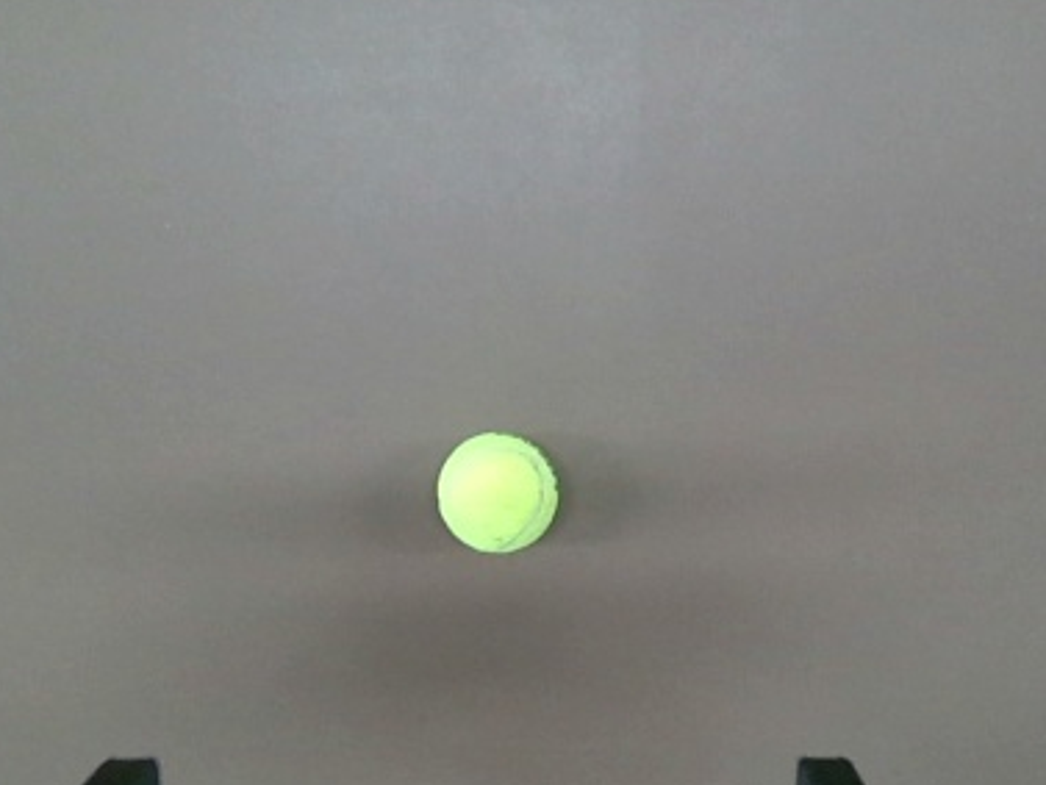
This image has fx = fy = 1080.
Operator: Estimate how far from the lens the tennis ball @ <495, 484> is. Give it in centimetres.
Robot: about 57.9 centimetres
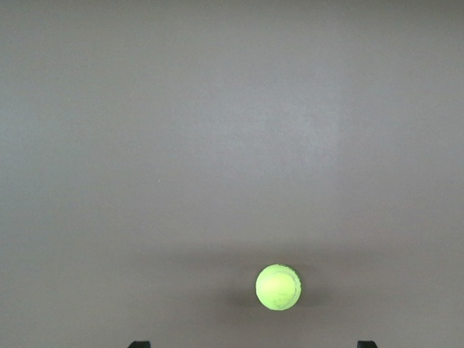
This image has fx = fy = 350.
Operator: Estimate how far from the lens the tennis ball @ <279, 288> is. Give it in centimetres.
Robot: about 49.2 centimetres
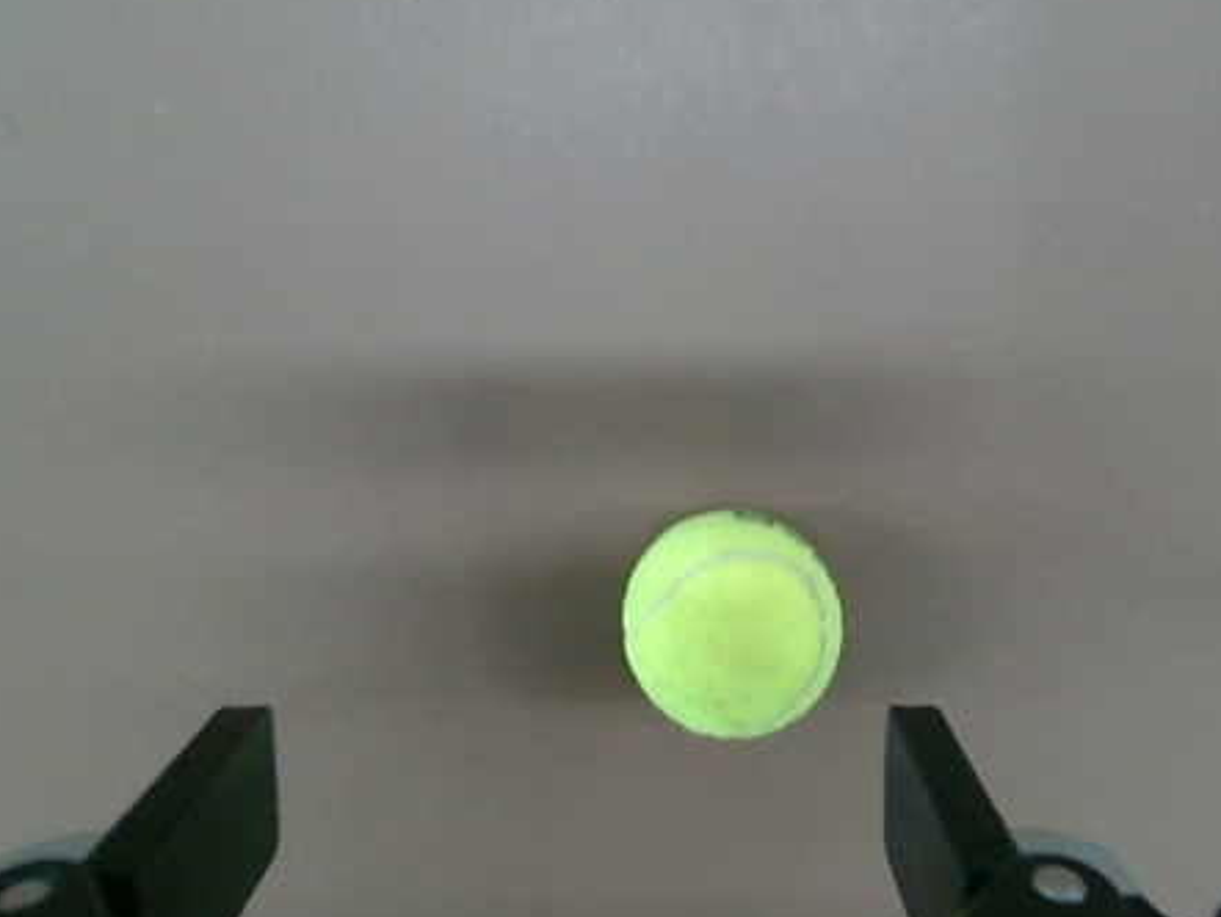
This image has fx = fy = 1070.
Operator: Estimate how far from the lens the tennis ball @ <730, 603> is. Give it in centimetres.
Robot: about 30.3 centimetres
